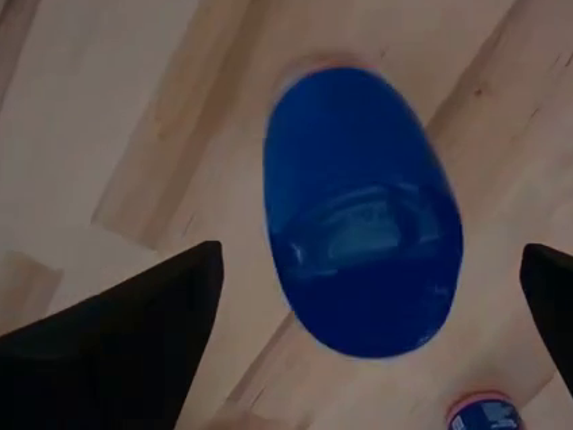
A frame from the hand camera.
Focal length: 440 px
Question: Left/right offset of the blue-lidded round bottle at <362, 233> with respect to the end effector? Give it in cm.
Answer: Left by 0.6 centimetres.

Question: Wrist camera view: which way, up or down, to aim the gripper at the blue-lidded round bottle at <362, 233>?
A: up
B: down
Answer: A

